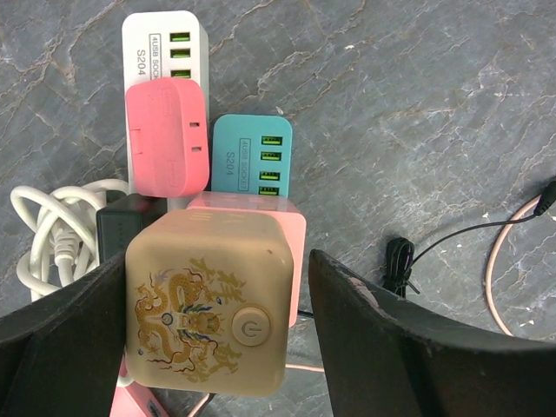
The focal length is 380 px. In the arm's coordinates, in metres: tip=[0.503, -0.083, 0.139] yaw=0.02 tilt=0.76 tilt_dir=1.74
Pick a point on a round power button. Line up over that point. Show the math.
Round power button: pixel (251, 327)
Spot straight below the gripper: (220, 256)
Offset right in the image: about 0.015 m
Offset up in the image: about -0.016 m
Image right, in the arm's axes = (cos(yaw), sin(yaw)) = (cos(0.02), sin(0.02)) = (1.000, 0.020)
Image up, in the arm's axes = (-sin(yaw), cos(yaw)) = (-0.020, 1.000)
Move = offset right * image right + offset up * image up = 0.015 * (1.000, 0.020) + (-0.016) * (-0.020, 1.000) = (0.015, -0.016) m
New position = tip + move = (0.503, -0.083) + (0.015, -0.016) = (0.518, -0.099) m
Length of the move = sqrt(0.015^2 + (-0.016)^2) = 0.022 m
Lined up before the move (within 0.02 m)? 0.022 >= 0.02, so no
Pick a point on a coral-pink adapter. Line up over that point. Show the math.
Coral-pink adapter: pixel (167, 140)
Spot straight below the gripper: (220, 256)
Offset right in the image: about -0.037 m
Offset up in the image: about 0.048 m
Image right, in the arm's axes = (cos(yaw), sin(yaw)) = (cos(0.02), sin(0.02)) = (1.000, 0.020)
Image up, in the arm's axes = (-sin(yaw), cos(yaw)) = (-0.020, 1.000)
Move = offset right * image right + offset up * image up = -0.037 * (1.000, 0.020) + 0.048 * (-0.020, 1.000) = (-0.038, 0.047) m
New position = tip + move = (0.503, -0.083) + (-0.038, 0.047) = (0.465, -0.036) m
Length of the move = sqrt((-0.038)^2 + 0.047^2) = 0.060 m
Lined up before the move (within 0.02 m)? 0.060 >= 0.02, so no
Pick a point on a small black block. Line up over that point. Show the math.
Small black block: pixel (124, 226)
Spot straight below the gripper: (220, 256)
Offset right in the image: about -0.058 m
Offset up in the image: about 0.003 m
Image right, in the arm's axes = (cos(yaw), sin(yaw)) = (cos(0.02), sin(0.02)) = (1.000, 0.020)
Image up, in the arm's axes = (-sin(yaw), cos(yaw)) = (-0.020, 1.000)
Move = offset right * image right + offset up * image up = -0.058 * (1.000, 0.020) + 0.003 * (-0.020, 1.000) = (-0.058, 0.002) m
New position = tip + move = (0.503, -0.083) + (-0.058, 0.002) = (0.445, -0.081) m
Length of the move = sqrt((-0.058)^2 + 0.002^2) = 0.058 m
Lined up before the move (within 0.02 m)? 0.058 >= 0.02, so no
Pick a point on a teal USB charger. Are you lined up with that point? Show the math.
Teal USB charger: pixel (252, 156)
Spot straight below the gripper: (220, 256)
Offset right in the image: about 0.007 m
Offset up in the image: about 0.039 m
Image right, in the arm's axes = (cos(yaw), sin(yaw)) = (cos(0.02), sin(0.02)) = (1.000, 0.020)
Image up, in the arm's axes = (-sin(yaw), cos(yaw)) = (-0.020, 1.000)
Move = offset right * image right + offset up * image up = 0.007 * (1.000, 0.020) + 0.039 * (-0.020, 1.000) = (0.006, 0.039) m
New position = tip + move = (0.503, -0.083) + (0.006, 0.039) = (0.509, -0.044) m
Length of the move = sqrt(0.006^2 + 0.039^2) = 0.039 m
Lined up (within 0.02 m)? 0.039 >= 0.02, so no
